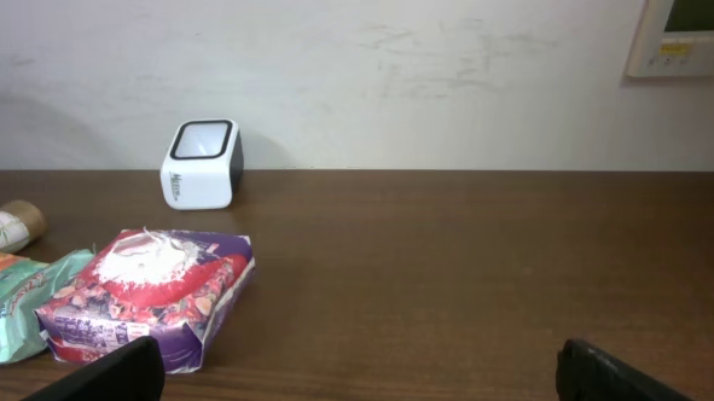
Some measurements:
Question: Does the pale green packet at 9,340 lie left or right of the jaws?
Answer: left

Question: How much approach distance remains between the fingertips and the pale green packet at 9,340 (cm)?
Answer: about 14.6 centimeters

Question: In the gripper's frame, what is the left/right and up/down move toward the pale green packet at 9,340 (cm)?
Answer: 25.3 centimeters to the left, 12.8 centimeters down

